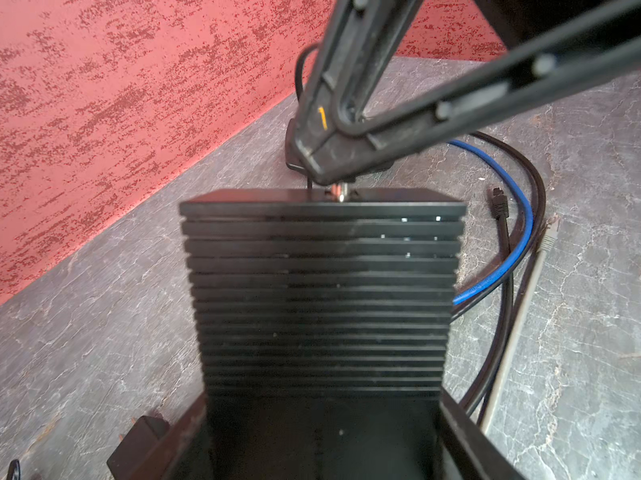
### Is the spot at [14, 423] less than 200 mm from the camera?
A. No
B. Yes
A

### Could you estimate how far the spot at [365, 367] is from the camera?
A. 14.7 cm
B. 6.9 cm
B

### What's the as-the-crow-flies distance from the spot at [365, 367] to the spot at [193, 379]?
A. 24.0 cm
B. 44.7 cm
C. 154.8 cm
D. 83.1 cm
A

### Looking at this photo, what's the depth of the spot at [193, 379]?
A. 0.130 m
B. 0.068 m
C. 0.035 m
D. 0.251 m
D

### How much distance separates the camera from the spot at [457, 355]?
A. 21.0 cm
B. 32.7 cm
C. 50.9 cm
A

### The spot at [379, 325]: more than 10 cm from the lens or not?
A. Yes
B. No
B

